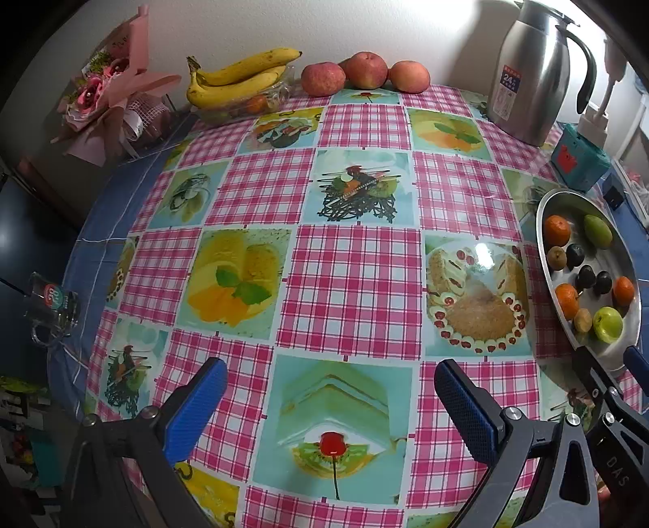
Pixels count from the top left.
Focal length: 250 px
Operator: What's the z-distance of pixel 430,479 from the camera? Tell me briefly.
Robot: 5.6 inches from the camera.
Operator: Is pixel 440,412 nearer than 2.8 inches to the camera or not? (Y/N)
Robot: N
Operator: Which one's nearer, pixel 429,132 or pixel 205,450? Tell me briefly.
Robot: I'd say pixel 205,450.
Operator: What's the distance between pixel 379,474 and pixel 205,450? Tell me briefly.
Robot: approx 6.0 inches
